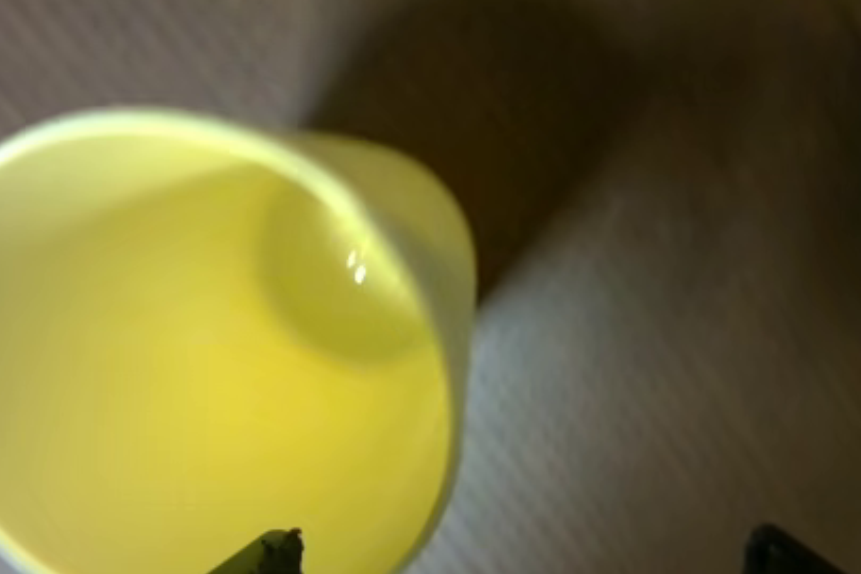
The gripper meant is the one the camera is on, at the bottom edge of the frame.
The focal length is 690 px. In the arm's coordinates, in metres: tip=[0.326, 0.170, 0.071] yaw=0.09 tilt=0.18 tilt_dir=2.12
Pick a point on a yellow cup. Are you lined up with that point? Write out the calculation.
Yellow cup: pixel (188, 305)
Where the gripper would land: (530, 361)
Offset right in the image ~ -0.068 m
Offset up in the image ~ 0.022 m
Image right, in the arm's axes = (cos(yaw), sin(yaw)) = (cos(0.09), sin(0.09)) = (0.996, 0.090)
Image up, in the arm's axes = (-sin(yaw), cos(yaw)) = (-0.090, 0.996)
Move = offset right * image right + offset up * image up = -0.068 * (0.996, 0.090) + 0.022 * (-0.090, 0.996) = (-0.070, 0.016) m
Target = tip + move = (0.326, 0.170) + (-0.070, 0.016) = (0.256, 0.186) m
Distance to move = sqrt((-0.070)**2 + 0.016**2) = 0.072 m
Lined up (within 0.02 m)? 0.072 >= 0.02, so no
